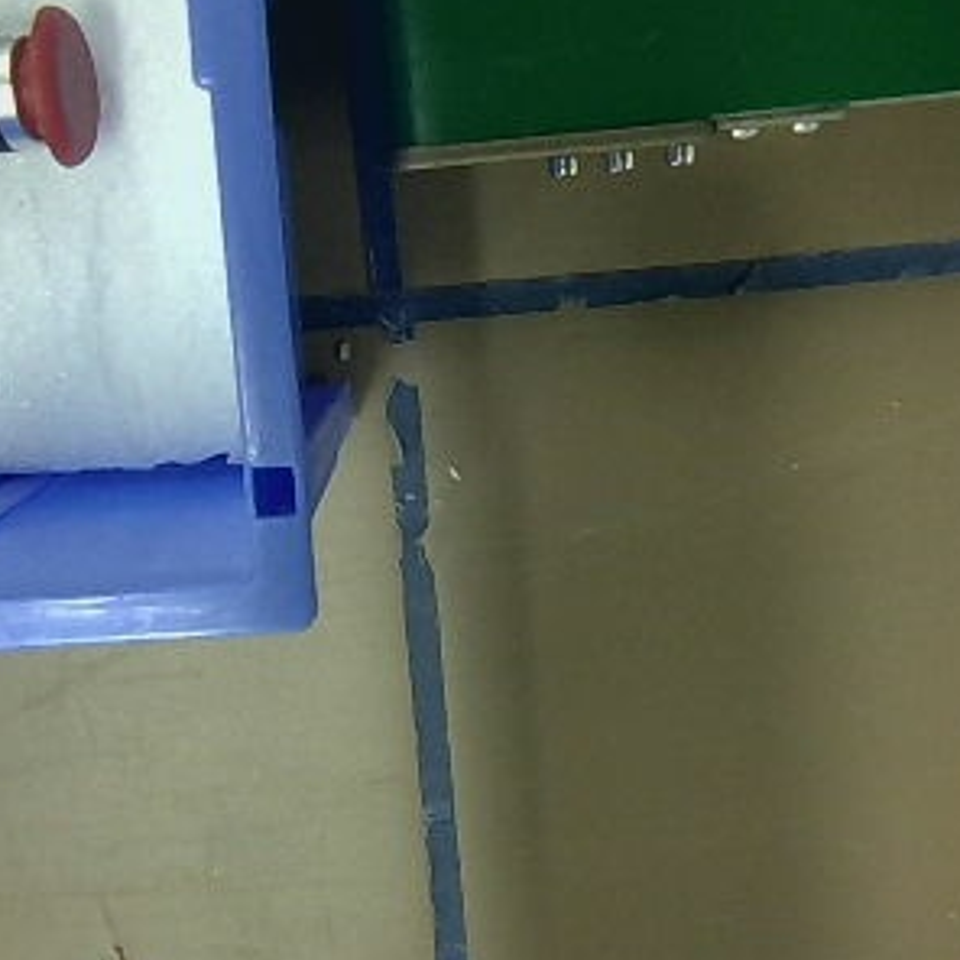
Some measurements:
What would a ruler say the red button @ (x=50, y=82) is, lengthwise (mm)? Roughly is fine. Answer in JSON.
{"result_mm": 36}
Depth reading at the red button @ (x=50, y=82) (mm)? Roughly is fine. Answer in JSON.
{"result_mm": 362}
